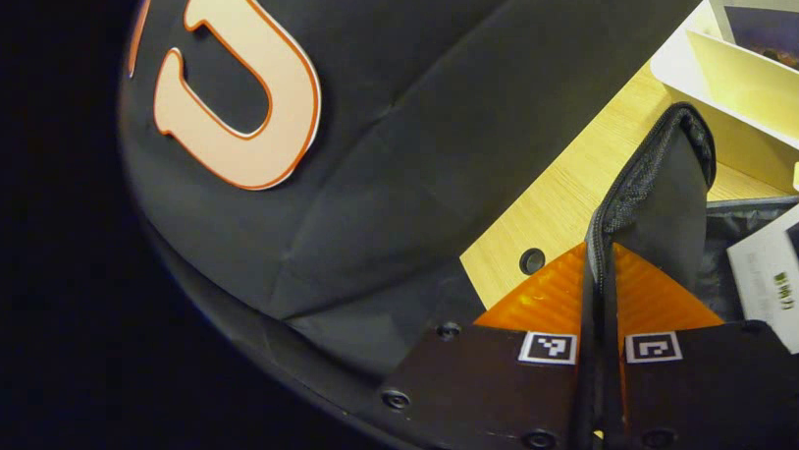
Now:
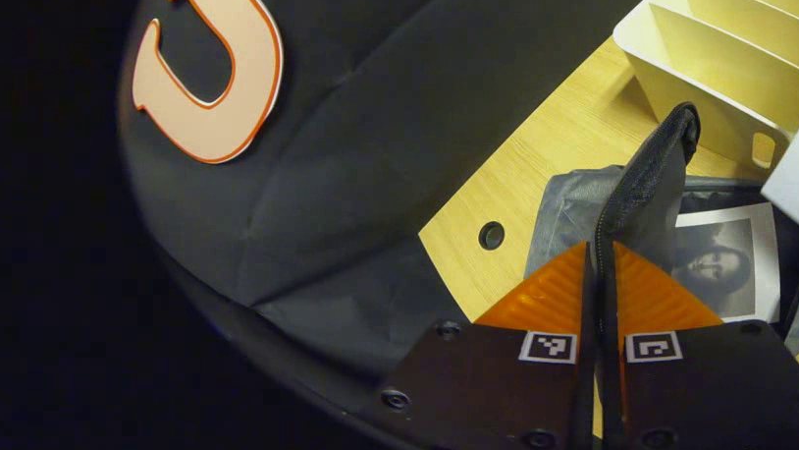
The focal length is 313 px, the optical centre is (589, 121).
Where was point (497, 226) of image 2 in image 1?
[538, 252]
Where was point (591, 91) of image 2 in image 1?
[630, 118]
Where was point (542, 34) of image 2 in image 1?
[579, 62]
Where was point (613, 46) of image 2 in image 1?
[651, 73]
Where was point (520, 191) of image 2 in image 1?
[561, 219]
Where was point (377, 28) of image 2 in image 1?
[412, 62]
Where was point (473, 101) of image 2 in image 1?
[513, 131]
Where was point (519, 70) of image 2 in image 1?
[558, 98]
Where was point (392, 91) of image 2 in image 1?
[431, 124]
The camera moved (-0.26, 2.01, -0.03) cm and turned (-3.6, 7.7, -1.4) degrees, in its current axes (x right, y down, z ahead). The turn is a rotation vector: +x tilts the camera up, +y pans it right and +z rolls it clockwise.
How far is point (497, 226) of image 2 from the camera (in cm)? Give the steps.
Match in image 1: (538, 252)
Lens distortion: too large to triangulate
Depth by eye ≈ 49.5 cm
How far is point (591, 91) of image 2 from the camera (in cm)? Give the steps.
Match in image 1: (630, 118)
Lens distortion: small
Without the rotation = (630, 118) rotated by (3.6, -7.7, 1.4) degrees = (588, 99)
Disparity in y = 99 − 91 = 8 px, too small to triangulate
Depth by eye ≈ 59.1 cm
